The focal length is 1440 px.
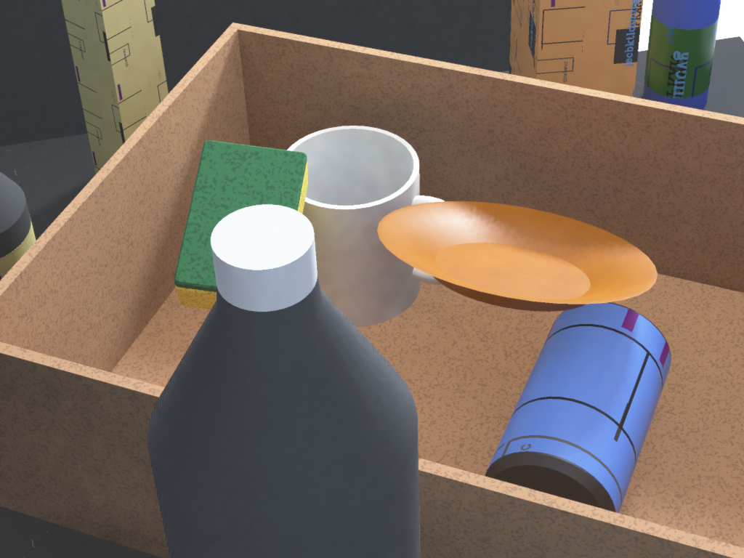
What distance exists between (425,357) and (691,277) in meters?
0.171

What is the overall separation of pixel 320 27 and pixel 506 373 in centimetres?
62.8

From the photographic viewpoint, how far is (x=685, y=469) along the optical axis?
0.749 meters

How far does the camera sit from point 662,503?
0.732 metres

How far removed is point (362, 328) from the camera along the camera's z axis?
0.840 m

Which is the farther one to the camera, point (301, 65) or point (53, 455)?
point (301, 65)

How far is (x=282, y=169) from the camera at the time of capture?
2.509 ft

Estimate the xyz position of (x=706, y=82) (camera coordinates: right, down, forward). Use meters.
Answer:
(0.230, -0.135, 0.988)

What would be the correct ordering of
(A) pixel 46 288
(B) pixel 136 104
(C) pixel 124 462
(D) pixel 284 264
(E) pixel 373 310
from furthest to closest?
(B) pixel 136 104
(E) pixel 373 310
(A) pixel 46 288
(C) pixel 124 462
(D) pixel 284 264

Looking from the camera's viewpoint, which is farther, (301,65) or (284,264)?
(301,65)

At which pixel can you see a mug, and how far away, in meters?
(352,229), 0.793 meters

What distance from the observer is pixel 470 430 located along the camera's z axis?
0.775 meters

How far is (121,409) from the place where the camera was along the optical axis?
2.147ft

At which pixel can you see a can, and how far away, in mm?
(586, 407), 695 mm

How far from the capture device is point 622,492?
688mm

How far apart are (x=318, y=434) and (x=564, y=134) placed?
0.438 metres

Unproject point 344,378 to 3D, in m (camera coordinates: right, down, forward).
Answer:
(-0.008, 0.030, 0.435)

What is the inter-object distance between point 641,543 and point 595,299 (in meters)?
0.154

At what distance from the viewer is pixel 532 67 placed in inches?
36.67
